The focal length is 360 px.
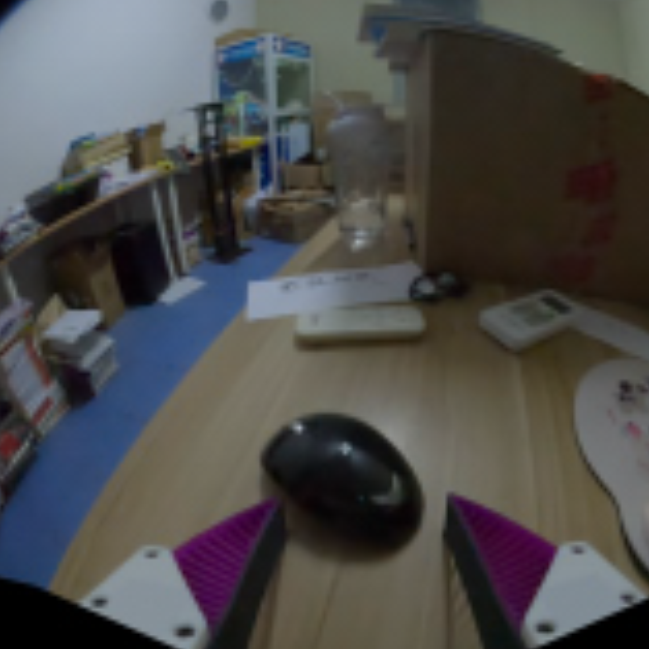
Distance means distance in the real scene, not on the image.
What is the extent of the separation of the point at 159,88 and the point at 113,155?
979mm

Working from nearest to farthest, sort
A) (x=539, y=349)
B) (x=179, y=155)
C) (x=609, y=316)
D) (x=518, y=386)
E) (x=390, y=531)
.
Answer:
(x=390, y=531) < (x=518, y=386) < (x=539, y=349) < (x=609, y=316) < (x=179, y=155)

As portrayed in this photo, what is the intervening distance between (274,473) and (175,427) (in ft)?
0.352

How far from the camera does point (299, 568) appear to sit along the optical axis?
164 mm

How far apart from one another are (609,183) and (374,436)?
41.1 cm

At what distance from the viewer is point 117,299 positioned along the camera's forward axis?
76.40 inches

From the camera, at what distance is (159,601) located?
0.226ft

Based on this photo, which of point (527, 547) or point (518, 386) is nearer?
point (527, 547)

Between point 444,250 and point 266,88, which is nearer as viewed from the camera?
point 444,250

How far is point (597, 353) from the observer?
299 mm

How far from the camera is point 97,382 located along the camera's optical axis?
137.6cm

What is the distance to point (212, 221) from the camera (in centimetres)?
245.3

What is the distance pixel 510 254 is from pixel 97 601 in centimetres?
48.1

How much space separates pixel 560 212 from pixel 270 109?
10.283ft

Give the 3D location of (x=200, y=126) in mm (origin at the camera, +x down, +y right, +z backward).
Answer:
(-1391, -879, -2123)

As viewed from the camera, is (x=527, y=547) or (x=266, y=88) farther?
(x=266, y=88)

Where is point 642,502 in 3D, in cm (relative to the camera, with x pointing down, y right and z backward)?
(11.8, 22.1, -15.1)

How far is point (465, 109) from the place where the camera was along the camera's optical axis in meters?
0.322

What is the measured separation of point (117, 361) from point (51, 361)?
367 millimetres

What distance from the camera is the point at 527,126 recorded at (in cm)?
30.9

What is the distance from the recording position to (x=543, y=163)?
1.073 feet

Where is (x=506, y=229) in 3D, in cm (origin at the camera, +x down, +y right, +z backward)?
(-12.0, 21.4, -38.5)

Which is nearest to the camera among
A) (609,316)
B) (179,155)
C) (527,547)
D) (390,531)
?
(527,547)
